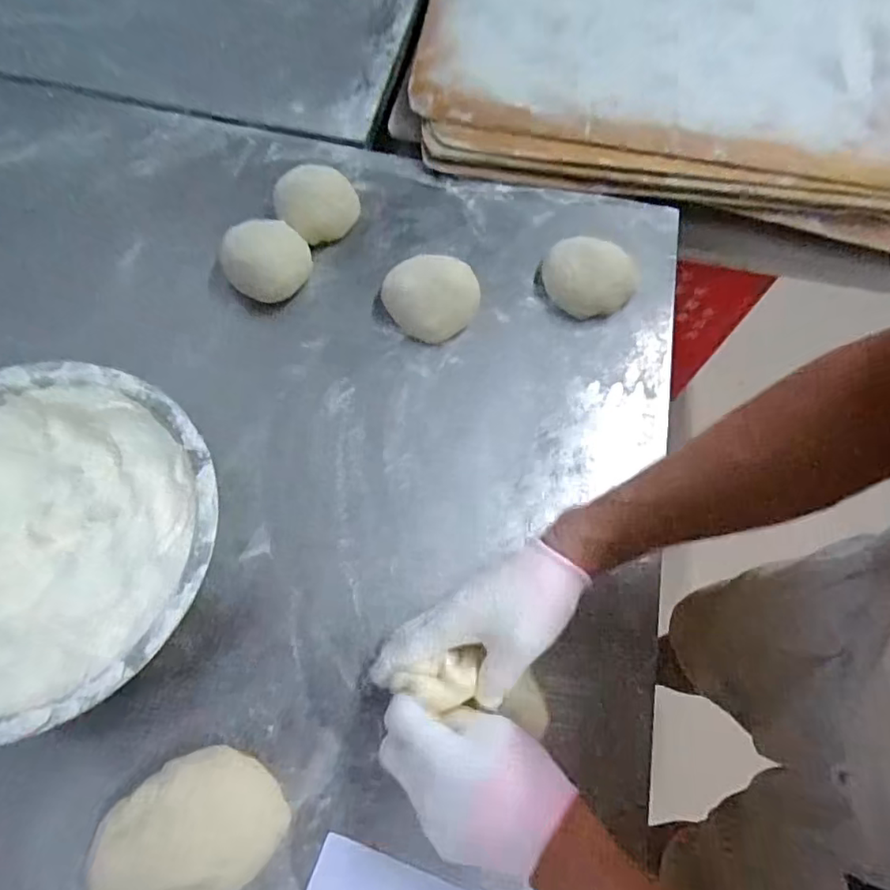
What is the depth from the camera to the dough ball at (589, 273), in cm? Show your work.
Edges: (540, 277), (638, 277)
Actual size across the line of sight: about 11.0 cm
Size in the image = 638 - 540 = 98 px
Focal length: about 600 px
Depth = focal length * actual size / size in the image = 600 * 11.0 / 98 = 67.3 cm
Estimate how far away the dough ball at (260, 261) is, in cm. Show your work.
Edges: (219, 261), (313, 262)
Actual size across the line of sight: about 10.3 cm
Size in the image = sqrt((313 - 219)^2 + (262 - 261)^2) = 94 px
Depth = focal length * actual size / size in the image = 600 * 10.3 / 94 = 65.7 cm
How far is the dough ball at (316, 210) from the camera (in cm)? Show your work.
Edges: (273, 206), (361, 206)
Actual size across the line of sight: about 10.1 cm
Size in the image = 361 - 273 = 88 px
Depth = focal length * actual size / size in the image = 600 * 10.1 / 88 = 68.9 cm
